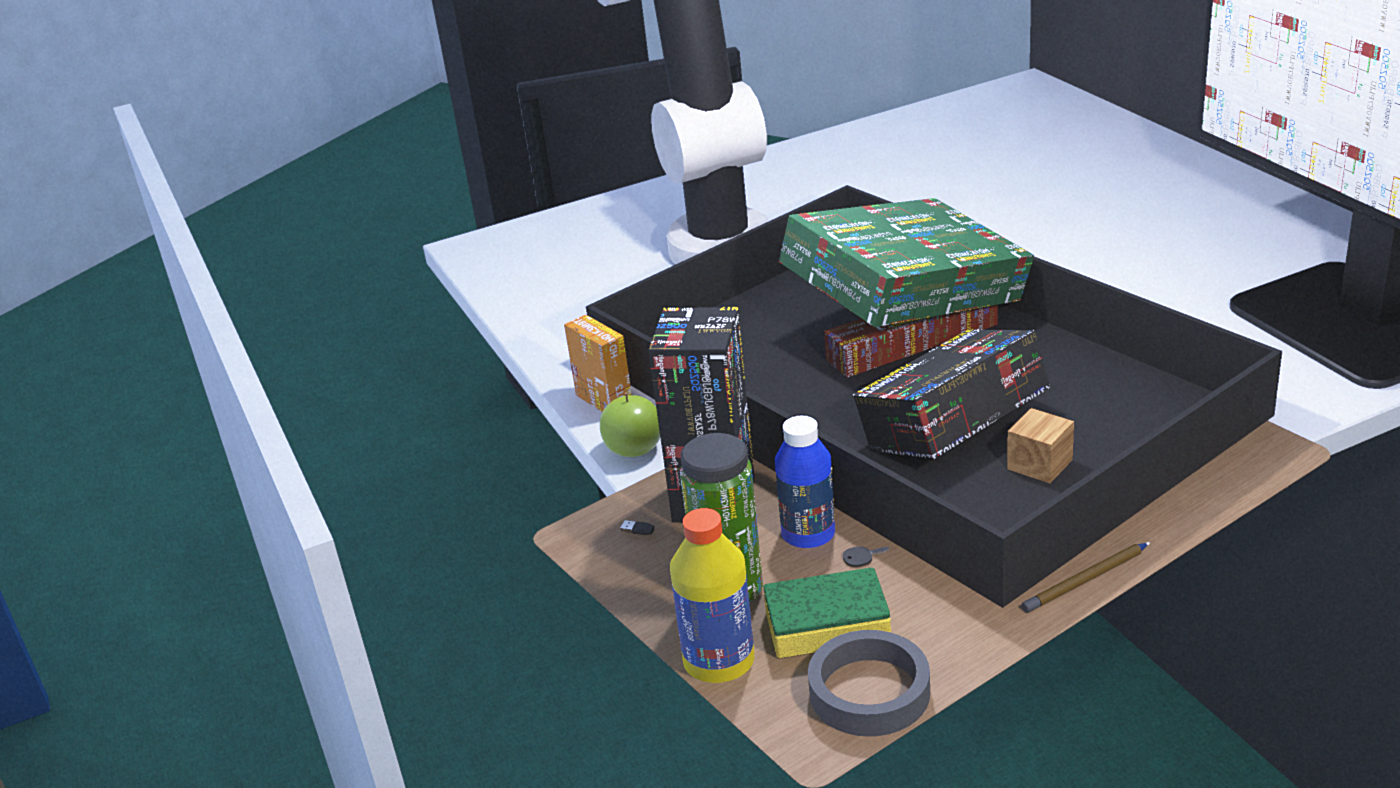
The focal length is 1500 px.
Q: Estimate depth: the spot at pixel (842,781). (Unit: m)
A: 2.38
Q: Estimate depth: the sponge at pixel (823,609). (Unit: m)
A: 1.26
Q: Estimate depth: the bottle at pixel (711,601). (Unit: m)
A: 1.19
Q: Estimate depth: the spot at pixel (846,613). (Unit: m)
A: 1.25
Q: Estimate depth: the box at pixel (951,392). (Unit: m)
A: 1.42
